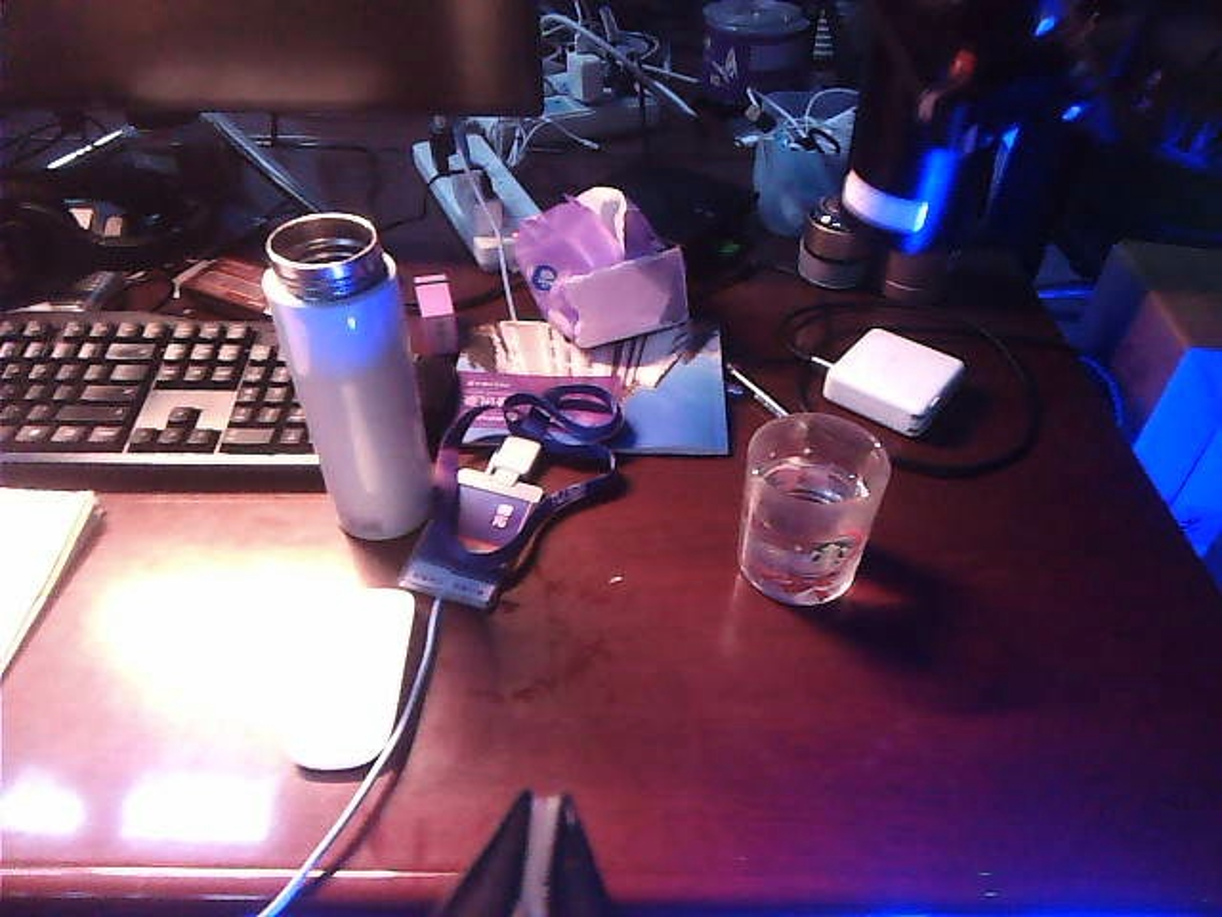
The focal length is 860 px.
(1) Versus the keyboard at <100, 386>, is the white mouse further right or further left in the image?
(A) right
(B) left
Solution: A
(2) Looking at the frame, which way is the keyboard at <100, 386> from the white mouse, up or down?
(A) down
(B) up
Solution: B
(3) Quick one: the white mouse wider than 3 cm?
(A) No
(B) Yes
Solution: B
